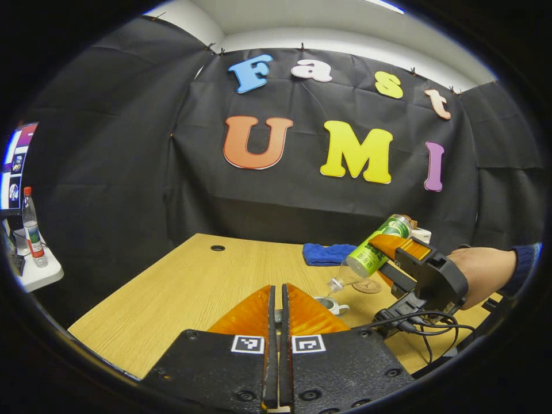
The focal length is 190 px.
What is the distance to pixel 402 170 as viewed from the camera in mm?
729

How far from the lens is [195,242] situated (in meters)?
0.659

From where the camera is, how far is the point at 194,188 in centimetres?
79.8

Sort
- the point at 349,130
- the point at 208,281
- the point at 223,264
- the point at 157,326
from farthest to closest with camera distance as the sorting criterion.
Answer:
the point at 349,130 → the point at 223,264 → the point at 208,281 → the point at 157,326

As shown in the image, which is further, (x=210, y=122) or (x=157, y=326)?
(x=210, y=122)

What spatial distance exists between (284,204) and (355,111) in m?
0.660

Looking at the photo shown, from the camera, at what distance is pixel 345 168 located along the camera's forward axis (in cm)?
76.0

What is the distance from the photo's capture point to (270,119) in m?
0.810

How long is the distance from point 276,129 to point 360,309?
85.3 centimetres

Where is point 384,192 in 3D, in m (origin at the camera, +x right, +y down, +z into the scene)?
(0.499, -0.076, 0.737)

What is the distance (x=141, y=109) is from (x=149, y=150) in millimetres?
242

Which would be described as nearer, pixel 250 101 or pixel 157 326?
pixel 157 326

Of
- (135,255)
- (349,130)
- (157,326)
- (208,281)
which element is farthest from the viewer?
(349,130)

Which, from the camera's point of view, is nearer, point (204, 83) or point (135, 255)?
point (135, 255)

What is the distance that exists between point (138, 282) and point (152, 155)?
65.2cm

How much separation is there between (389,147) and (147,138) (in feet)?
3.746

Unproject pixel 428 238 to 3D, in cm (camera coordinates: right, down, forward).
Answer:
(57.2, 12.9, 50.4)

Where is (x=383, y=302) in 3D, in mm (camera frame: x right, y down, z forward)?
(262, 261, 335)

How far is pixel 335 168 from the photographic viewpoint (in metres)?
0.764

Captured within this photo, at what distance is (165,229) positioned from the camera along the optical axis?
0.777m

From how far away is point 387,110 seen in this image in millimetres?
744

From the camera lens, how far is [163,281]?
0.340m

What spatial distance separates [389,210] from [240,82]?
3.613 feet
